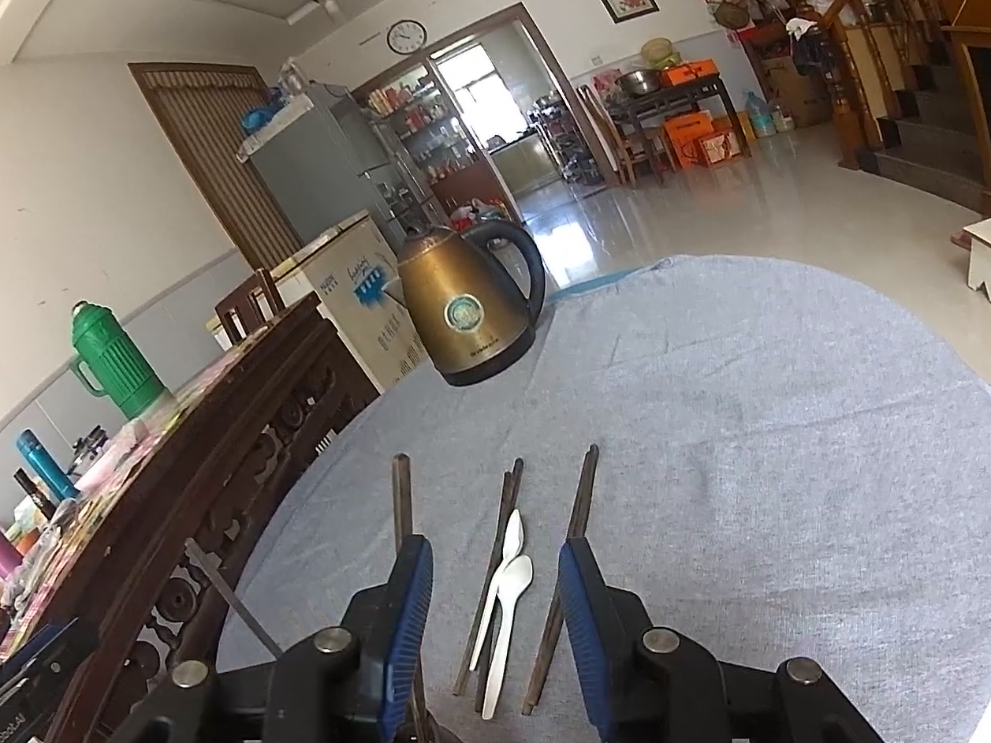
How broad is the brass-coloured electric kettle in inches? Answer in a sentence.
Measured across, the brass-coloured electric kettle comes to 8.3 inches.

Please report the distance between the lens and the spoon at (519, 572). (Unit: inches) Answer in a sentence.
Measured from the camera, the spoon at (519, 572) is 14.5 inches away.

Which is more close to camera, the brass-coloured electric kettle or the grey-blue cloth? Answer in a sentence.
Of the two, the brass-coloured electric kettle and the grey-blue cloth, the one nearest the camera is the grey-blue cloth.

